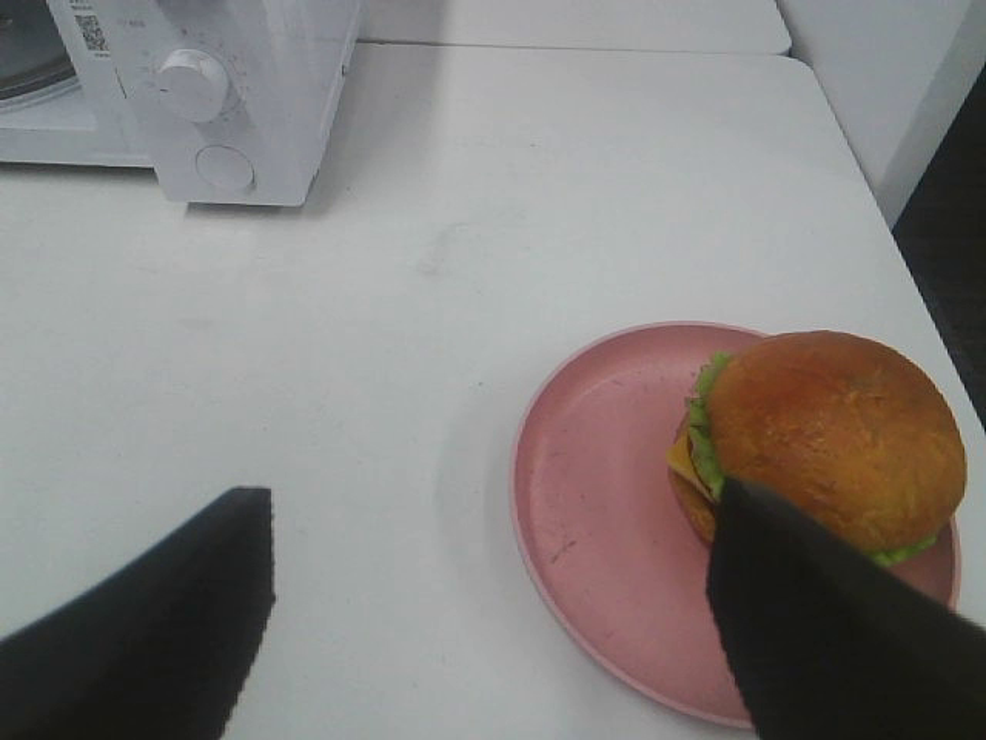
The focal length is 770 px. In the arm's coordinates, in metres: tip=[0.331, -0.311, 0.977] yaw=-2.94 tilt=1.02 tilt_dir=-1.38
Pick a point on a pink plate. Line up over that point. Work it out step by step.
Pink plate: at (593, 526)
Where the gripper would land: below the image
Offset right in the image ≈ 0.060 m
Offset up in the image ≈ 0.111 m
Image right, in the arm's axes = (cos(yaw), sin(yaw)) = (cos(-2.94), sin(-2.94)) = (-0.980, -0.200)
Image up, in the arm's axes = (-sin(yaw), cos(yaw)) = (0.200, -0.980)
Move = offset right × image right + offset up × image up = 0.060 × (-0.980, -0.200) + 0.111 × (0.200, -0.980) = (-0.037, -0.121) m
New position = tip + move = (0.331, -0.311) + (-0.037, -0.121) = (0.294, -0.432) m
Length of the move = √((-0.037)² + (-0.121)²) = 0.127 m
Already lined up (within 0.02 m)? 0.127 ≥ 0.02, so no
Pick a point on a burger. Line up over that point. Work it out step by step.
Burger: at (832, 440)
Where the gripper would land: below the image
Offset right in the image ≈ 0.141 m
Offset up in the image ≈ 0.106 m
Image right, in the arm's axes = (cos(yaw), sin(yaw)) = (cos(-2.94), sin(-2.94)) = (-0.980, -0.200)
Image up, in the arm's axes = (-sin(yaw), cos(yaw)) = (0.200, -0.980)
Move = offset right × image right + offset up × image up = 0.141 × (-0.980, -0.200) + 0.106 × (0.200, -0.980) = (-0.117, -0.132) m
New position = tip + move = (0.331, -0.311) + (-0.117, -0.132) = (0.214, -0.443) m
Length of the move = √((-0.117)² + (-0.132)²) = 0.176 m
Already lined up (within 0.02 m)? 0.176 ≥ 0.02, so no
